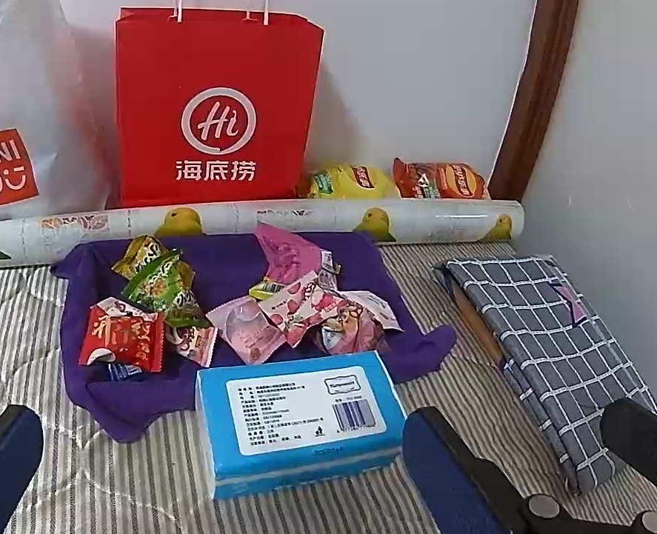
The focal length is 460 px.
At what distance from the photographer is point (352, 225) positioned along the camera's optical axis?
57.8 centimetres

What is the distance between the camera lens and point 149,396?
331mm

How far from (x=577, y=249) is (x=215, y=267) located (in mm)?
632

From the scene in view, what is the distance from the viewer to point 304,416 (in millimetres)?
322

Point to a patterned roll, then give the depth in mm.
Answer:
[215, 225], 507 mm

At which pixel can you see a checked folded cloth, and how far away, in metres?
[550,355], 0.494 metres

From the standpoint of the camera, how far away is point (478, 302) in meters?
0.53

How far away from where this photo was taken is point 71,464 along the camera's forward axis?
0.29 meters

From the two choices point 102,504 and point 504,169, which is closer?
point 102,504

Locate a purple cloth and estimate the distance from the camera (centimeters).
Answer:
(111, 398), 31.6 centimeters

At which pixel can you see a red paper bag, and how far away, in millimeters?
[215, 109], 474 millimeters

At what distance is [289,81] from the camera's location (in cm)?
48.5

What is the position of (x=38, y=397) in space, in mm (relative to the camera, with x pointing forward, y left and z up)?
(328, 249, -116)

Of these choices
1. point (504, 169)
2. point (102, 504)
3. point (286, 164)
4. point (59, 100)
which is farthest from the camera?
point (504, 169)

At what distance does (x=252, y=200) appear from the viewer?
0.54 m

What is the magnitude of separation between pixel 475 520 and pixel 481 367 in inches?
17.71

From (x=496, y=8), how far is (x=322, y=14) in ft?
1.07

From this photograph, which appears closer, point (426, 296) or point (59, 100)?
point (59, 100)

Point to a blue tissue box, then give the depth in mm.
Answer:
(298, 423), 317 mm

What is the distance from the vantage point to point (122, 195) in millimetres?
505

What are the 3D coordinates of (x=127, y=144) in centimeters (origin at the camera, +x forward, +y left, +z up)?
(46.3, 22.0, 14.2)

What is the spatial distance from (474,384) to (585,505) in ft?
0.62
